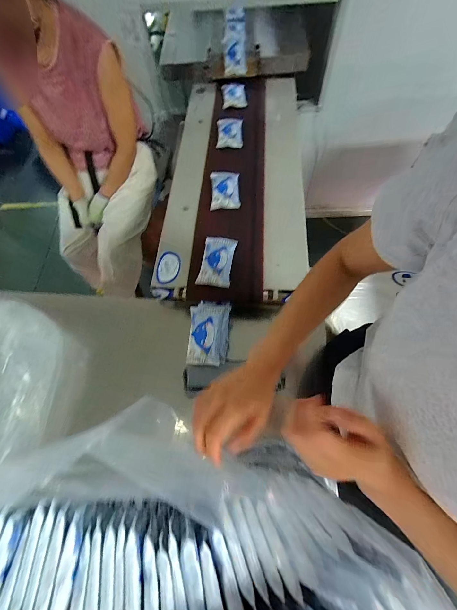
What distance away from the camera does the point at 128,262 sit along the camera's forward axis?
1019mm

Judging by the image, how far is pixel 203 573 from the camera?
13.59 inches

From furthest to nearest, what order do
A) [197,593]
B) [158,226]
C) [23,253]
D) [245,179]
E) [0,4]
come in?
1. [23,253]
2. [158,226]
3. [245,179]
4. [0,4]
5. [197,593]

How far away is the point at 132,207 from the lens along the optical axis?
3.317ft

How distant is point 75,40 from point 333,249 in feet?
3.022

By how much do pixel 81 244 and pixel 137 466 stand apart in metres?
1.092

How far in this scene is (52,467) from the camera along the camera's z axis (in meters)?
0.378

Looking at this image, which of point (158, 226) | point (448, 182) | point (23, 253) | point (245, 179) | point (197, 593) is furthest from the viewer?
point (23, 253)

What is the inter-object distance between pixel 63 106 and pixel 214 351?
34.87 inches

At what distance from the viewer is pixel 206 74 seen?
1.059 m

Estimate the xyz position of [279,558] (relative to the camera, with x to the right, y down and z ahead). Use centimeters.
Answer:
(6.9, 34.3, 34.6)

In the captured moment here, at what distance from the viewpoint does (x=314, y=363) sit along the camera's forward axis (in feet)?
1.917

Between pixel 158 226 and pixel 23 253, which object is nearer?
pixel 158 226

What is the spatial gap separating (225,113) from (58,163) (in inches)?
26.00

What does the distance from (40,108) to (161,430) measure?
3.377 ft

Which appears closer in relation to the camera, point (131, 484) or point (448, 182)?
point (448, 182)

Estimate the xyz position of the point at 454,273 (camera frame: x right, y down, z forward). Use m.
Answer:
(0.166, -0.023, 0.188)

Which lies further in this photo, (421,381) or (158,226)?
(158,226)

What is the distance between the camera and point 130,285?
1069 mm

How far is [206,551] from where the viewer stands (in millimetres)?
355

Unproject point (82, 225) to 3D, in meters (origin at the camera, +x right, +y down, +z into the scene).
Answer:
(-0.633, -0.345, 1.105)

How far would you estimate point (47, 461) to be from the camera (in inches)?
14.83

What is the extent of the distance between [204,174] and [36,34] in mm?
502
